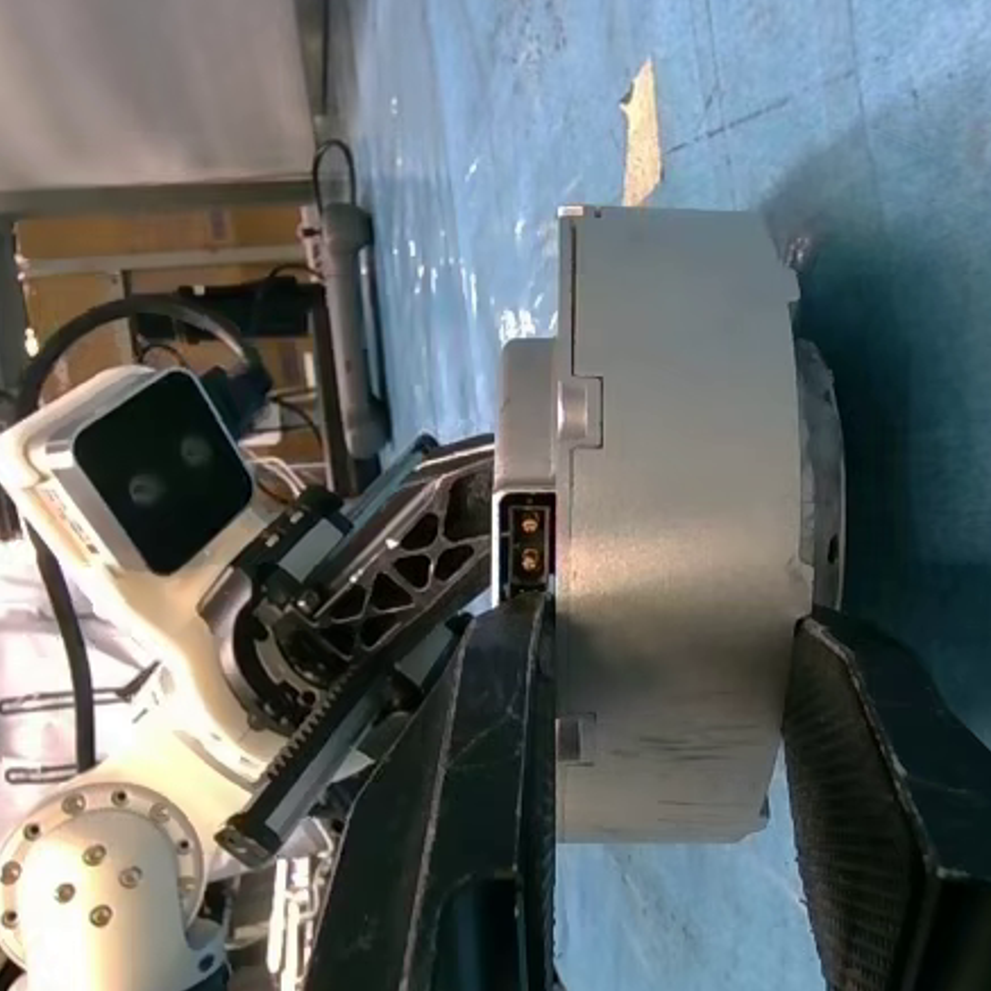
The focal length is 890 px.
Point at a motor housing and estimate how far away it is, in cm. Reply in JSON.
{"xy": [670, 529], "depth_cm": 9.0}
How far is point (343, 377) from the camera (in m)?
0.748
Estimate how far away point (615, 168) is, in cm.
19.6
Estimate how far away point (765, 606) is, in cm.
9.0
